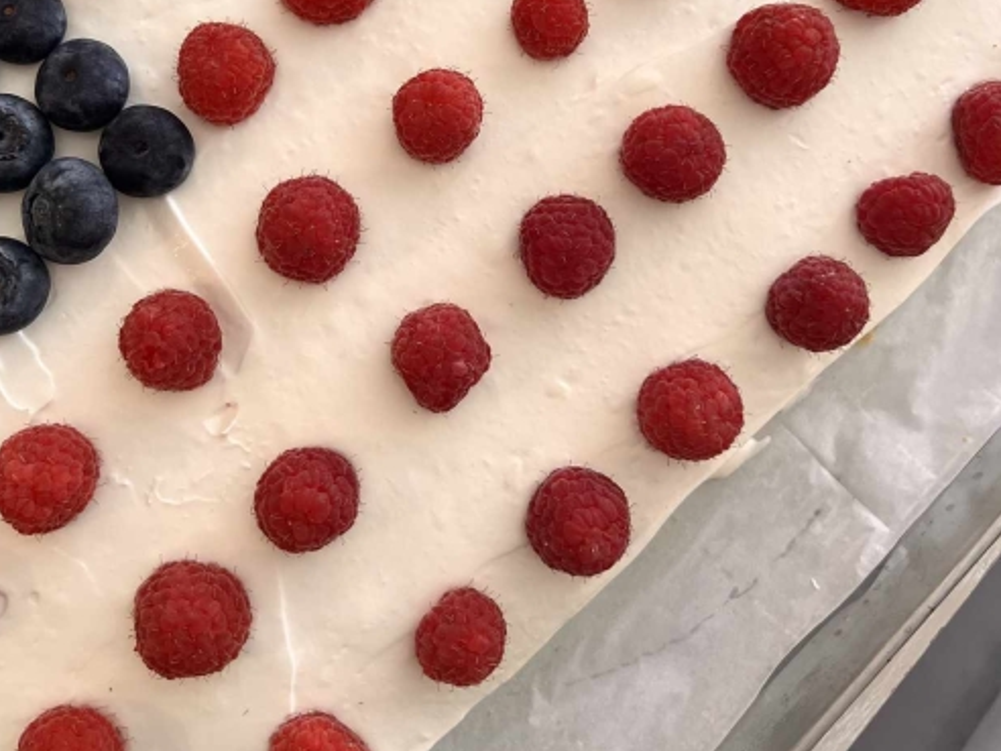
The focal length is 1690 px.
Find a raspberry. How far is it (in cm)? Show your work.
Pixel: (190, 619)
Edge pixels: (151, 670), (226, 570)
Size in the image = sqrt((226 - 151)^2 + (670 - 570)^2) = 125 px
True size: about 2.1 cm
Distance from the camera = focal length * true size / size in the image = 1690 * 2.1 / 125 = 28.4 cm
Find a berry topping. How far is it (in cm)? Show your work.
Pixel: (784, 53)
Edge pixels: (731, 74), (835, 35)
Size in the image = sqrt((835 - 731)^2 + (74 - 35)^2) = 111 px
True size: about 2.0 cm
Distance from the camera = focal length * true size / size in the image = 1690 * 2.0 / 111 = 30.5 cm
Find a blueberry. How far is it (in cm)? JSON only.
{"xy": [1, 143], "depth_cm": 28.7}
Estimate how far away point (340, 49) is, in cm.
30.4
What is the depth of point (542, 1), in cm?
29.9
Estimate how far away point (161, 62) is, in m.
0.301
